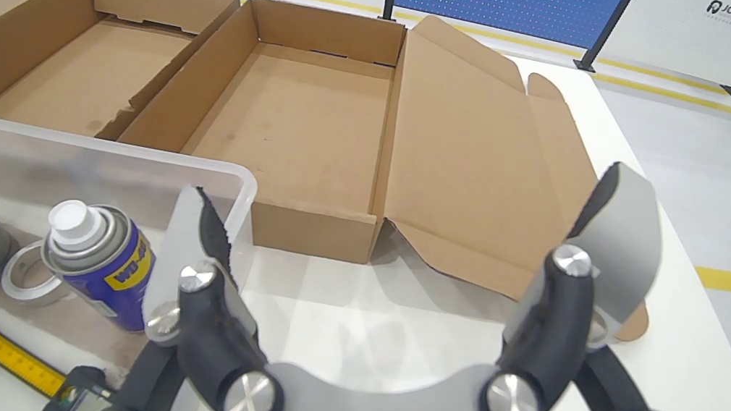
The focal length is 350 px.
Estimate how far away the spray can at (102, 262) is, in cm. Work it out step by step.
Actual size ≈ 4.4 cm
Opposite edges: (78, 291), (135, 225)
Size in the image = √((135 - 78)² + (291 - 225)²) = 87 px
Distance from the camera = focal length × actual size / size in the image = 350 × 4.4 / 87 = 17.7 cm
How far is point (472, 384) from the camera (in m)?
0.060
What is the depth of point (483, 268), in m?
0.252
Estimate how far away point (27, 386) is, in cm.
19.9
